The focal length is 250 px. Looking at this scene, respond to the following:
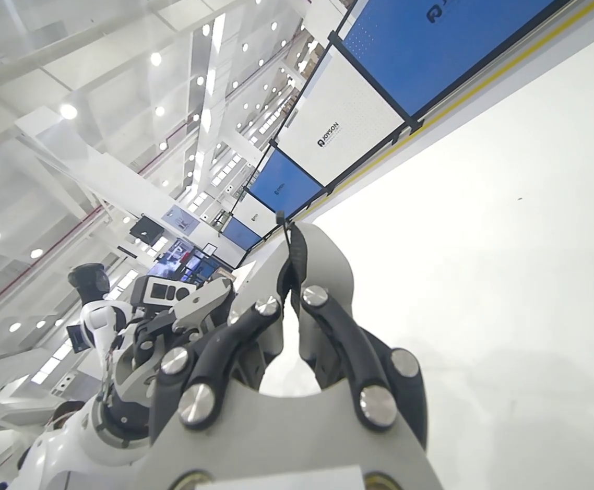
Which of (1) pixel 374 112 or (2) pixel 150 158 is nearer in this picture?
(1) pixel 374 112

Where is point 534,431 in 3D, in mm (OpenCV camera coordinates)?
(129, 101, 127)

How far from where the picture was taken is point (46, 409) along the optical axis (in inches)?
201.80

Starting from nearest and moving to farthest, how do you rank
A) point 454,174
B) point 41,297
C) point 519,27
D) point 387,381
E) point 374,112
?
1. point 387,381
2. point 454,174
3. point 519,27
4. point 374,112
5. point 41,297

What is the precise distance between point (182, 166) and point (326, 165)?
499.2 centimetres

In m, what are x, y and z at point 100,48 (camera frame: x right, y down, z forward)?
(-3.420, -3.430, 4.027)

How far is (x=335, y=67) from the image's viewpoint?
213.2 cm

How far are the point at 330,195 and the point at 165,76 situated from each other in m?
5.058

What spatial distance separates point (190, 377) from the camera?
6.5 centimetres

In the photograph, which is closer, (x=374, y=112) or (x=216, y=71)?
(x=374, y=112)

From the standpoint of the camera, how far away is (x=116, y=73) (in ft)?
13.812

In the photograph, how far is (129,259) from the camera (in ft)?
19.384

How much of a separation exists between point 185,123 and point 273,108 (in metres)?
2.393

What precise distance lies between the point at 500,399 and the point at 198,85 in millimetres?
7471

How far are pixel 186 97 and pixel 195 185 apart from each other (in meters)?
2.114

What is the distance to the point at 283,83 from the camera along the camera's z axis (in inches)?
251.25

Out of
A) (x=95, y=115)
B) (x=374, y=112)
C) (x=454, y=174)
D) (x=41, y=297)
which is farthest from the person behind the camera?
(x=41, y=297)

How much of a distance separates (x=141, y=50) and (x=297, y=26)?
4.214 m

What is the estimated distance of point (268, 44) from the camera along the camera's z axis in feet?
20.293

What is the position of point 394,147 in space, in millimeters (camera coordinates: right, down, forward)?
(987, -976, 2341)

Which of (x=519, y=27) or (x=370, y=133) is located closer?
(x=519, y=27)

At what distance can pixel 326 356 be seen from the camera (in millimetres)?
83

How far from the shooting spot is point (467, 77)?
5.910ft
